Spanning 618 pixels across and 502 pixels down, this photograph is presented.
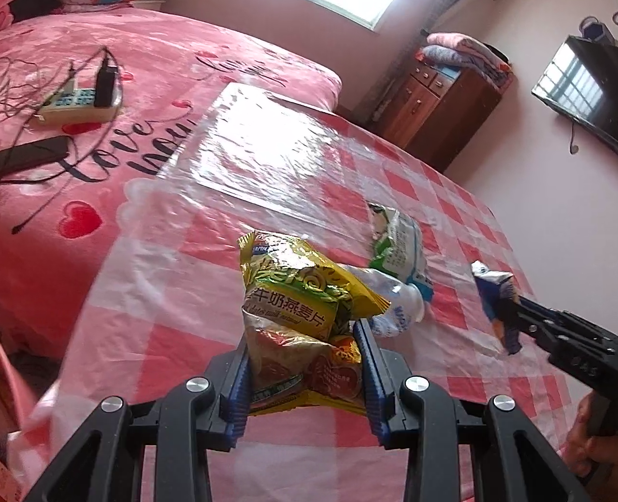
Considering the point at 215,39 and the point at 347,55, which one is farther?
the point at 347,55

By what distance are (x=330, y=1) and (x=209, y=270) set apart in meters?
2.784

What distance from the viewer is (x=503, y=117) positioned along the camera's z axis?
4.069 feet

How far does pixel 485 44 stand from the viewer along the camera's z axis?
1.271 m

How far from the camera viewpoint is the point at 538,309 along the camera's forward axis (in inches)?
7.61

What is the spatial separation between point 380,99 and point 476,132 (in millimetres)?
1140

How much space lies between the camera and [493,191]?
1.200 meters

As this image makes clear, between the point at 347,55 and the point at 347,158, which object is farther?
the point at 347,55

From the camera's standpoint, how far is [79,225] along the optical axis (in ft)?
0.792

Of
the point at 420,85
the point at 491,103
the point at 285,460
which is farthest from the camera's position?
the point at 420,85

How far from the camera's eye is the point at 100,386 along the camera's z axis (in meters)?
0.109

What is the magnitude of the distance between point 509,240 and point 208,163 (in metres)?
1.188

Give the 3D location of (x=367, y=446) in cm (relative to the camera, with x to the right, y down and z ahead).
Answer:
(3.6, 12.0, 15.1)

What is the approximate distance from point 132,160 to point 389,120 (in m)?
2.108

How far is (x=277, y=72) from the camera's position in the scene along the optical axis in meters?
0.928

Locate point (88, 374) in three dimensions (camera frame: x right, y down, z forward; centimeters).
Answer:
(-11.3, 6.3, 11.0)

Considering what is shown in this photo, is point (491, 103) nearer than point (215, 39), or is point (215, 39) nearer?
point (215, 39)

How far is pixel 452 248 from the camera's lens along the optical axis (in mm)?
378

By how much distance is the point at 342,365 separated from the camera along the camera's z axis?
96 mm

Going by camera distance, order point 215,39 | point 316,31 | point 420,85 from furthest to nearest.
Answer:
point 316,31 > point 420,85 > point 215,39

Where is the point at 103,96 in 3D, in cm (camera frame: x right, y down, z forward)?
(-34.5, -26.1, 35.8)

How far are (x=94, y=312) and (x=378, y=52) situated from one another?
2.749 meters

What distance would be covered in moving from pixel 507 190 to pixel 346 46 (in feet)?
6.217
